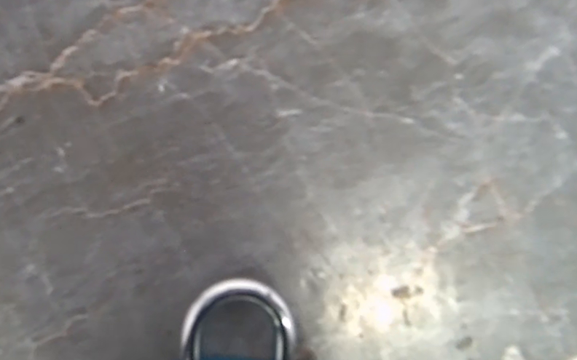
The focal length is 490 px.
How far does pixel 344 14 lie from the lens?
89mm

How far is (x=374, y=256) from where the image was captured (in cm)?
10.0

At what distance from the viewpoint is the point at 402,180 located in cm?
9.7

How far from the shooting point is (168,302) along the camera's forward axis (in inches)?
3.71

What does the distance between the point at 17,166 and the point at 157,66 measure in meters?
0.031

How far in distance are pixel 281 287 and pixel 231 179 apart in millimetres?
22

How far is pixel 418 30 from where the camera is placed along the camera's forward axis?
92 mm

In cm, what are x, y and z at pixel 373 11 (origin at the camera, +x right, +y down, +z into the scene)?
(1.4, -2.8, 8.9)

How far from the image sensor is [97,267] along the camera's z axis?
0.090m

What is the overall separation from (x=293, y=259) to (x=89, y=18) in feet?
0.185

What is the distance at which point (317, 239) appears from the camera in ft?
0.318

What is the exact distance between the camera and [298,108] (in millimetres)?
91

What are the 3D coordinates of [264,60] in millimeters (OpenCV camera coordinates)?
(-5, -20, 88)

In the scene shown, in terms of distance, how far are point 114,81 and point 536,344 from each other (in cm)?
9.5

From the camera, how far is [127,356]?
0.312 feet

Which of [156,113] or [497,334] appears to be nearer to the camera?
[156,113]

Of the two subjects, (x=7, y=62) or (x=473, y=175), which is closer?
(x=7, y=62)

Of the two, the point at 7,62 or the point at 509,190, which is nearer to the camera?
the point at 7,62

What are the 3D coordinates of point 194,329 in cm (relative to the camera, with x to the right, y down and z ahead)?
(-1.9, 2.7, 9.5)

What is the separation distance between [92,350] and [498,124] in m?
0.087
